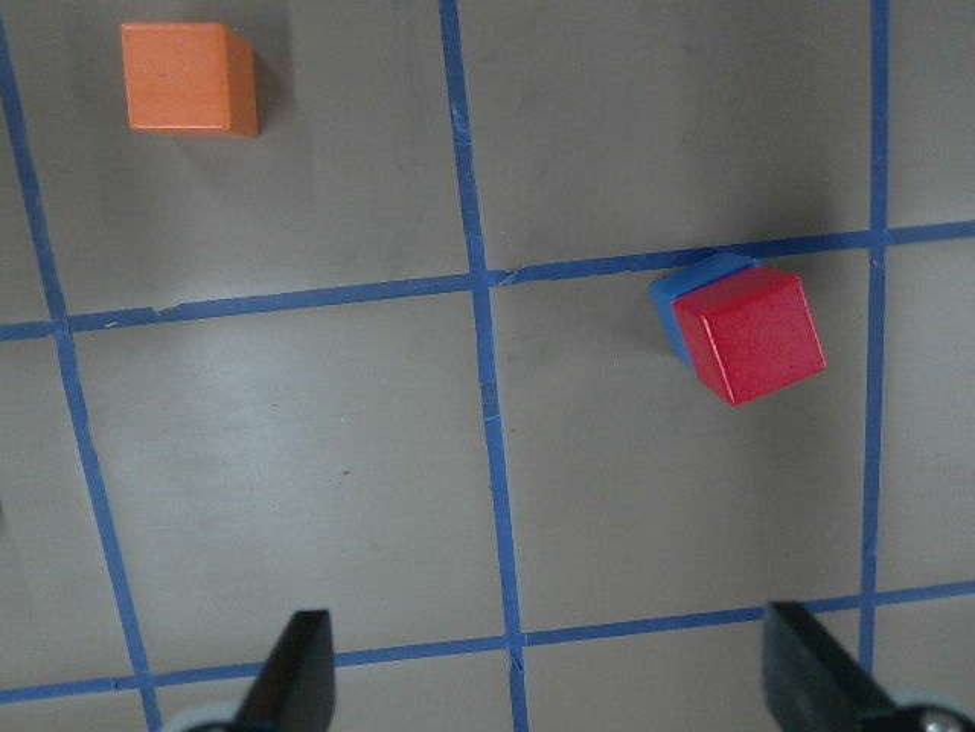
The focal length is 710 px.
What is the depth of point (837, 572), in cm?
46.4
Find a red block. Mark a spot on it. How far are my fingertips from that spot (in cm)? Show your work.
Where the fingertips would meet: at (543, 623), depth ≈ 16.0 cm
Red block: at (747, 327), depth ≈ 32.9 cm
Forward = object depth − fingertip depth = 32.9 − 16.0 = 16.9 cm
Right of the fingertips ≈ 10.8 cm
Down from the fingertips ≈ -7.7 cm
Straight-line distance = √(forward² + right² + down²) = √(16.9² + 10.8² + (-7.7)²) = 21.5 cm
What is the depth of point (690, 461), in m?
0.441
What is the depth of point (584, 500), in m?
0.445
